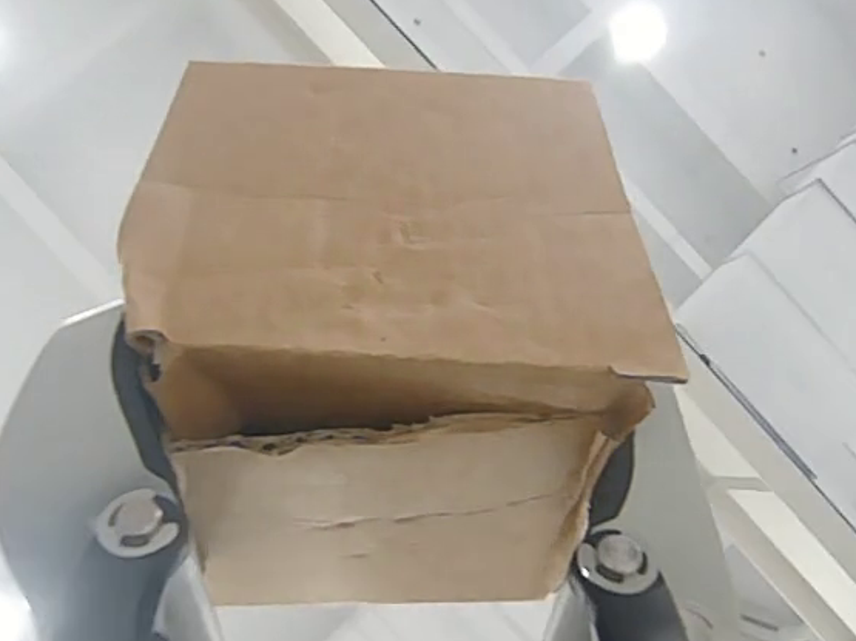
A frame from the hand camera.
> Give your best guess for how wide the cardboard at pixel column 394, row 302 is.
3.0 in
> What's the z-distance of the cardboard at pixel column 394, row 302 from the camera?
4.1 in
